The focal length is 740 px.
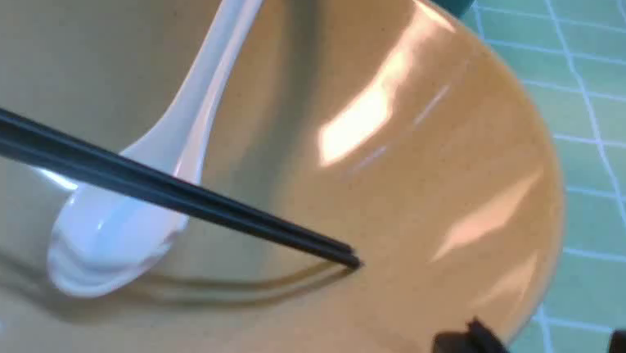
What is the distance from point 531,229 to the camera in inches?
7.89

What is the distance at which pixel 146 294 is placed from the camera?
253mm

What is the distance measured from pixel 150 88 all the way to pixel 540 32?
0.240 meters

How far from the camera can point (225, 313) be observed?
0.820ft

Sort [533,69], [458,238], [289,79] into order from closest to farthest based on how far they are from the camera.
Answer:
[458,238], [289,79], [533,69]

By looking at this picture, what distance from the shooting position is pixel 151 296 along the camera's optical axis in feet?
0.828

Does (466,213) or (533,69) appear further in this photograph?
(533,69)

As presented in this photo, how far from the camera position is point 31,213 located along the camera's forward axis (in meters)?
0.257

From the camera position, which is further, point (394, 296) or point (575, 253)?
point (575, 253)

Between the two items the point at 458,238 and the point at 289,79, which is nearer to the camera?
the point at 458,238

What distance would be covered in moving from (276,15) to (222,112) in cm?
4.4

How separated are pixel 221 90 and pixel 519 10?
0.235 metres

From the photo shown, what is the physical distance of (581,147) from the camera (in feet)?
1.163

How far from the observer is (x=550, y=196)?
0.202 meters

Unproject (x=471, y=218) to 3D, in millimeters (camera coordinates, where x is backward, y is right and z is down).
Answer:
(-228, 48, 13)

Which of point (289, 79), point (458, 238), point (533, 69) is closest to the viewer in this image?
point (458, 238)

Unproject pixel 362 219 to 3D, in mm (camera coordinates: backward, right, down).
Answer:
(-264, 17, 15)

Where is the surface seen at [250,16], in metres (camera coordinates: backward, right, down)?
(-0.279, -0.023, -0.060)

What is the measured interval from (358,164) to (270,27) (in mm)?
66

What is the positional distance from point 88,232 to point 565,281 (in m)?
0.180

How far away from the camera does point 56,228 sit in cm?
25.5

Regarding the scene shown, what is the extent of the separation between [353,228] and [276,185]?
0.126 feet

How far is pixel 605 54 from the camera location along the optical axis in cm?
41.6
